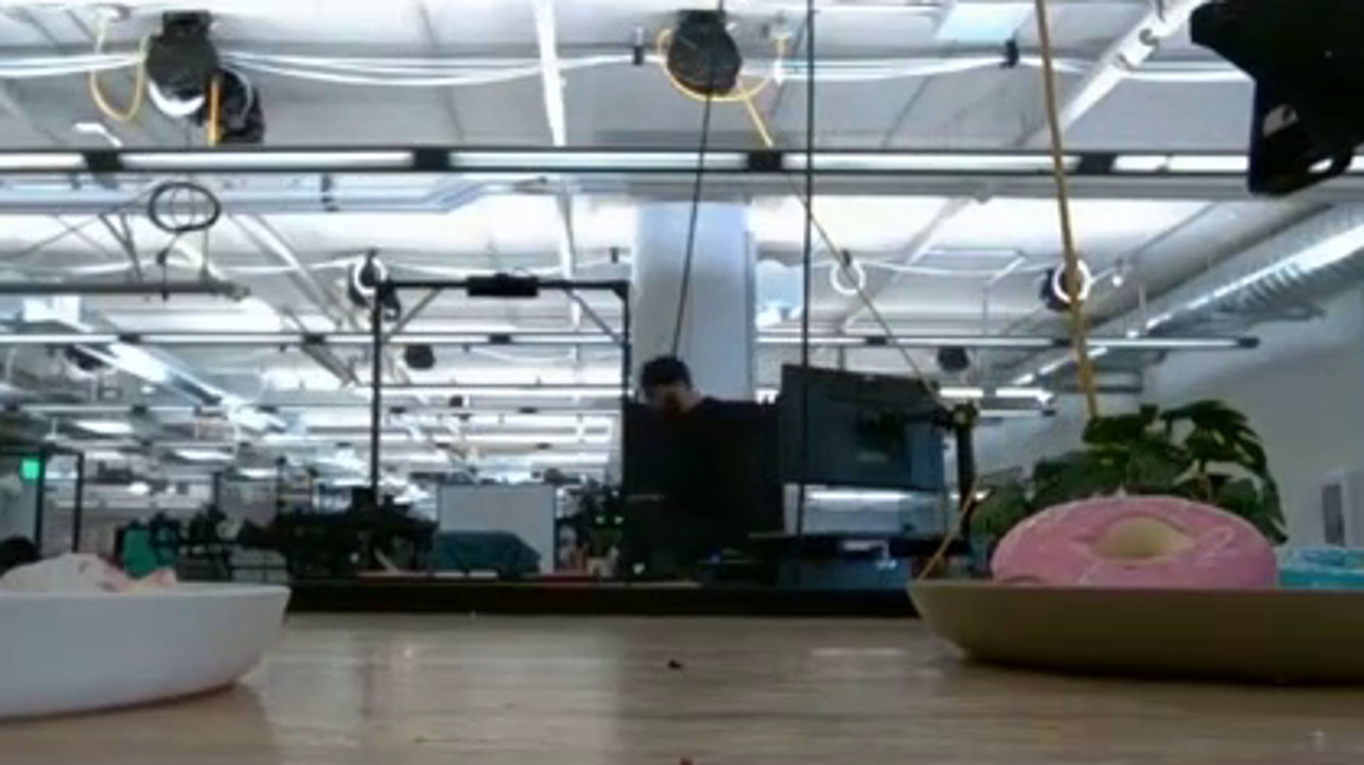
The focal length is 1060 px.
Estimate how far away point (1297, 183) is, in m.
0.410
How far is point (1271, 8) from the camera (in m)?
0.340
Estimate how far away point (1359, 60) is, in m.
0.332
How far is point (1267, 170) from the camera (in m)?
0.436
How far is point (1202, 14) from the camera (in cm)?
34.6
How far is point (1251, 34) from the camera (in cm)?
34.2
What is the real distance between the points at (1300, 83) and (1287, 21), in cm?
2.4
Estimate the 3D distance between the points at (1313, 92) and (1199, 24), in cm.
4.7
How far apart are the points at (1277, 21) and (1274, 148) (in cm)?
11.4
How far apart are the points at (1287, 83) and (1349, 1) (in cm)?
2.7
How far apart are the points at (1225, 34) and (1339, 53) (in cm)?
3.3
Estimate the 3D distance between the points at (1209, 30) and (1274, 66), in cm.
2.7
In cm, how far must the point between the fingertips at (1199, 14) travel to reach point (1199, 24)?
0.5
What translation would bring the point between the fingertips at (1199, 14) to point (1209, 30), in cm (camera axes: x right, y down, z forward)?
0.1, 0.7, -0.3
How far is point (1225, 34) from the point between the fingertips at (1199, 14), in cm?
1.1
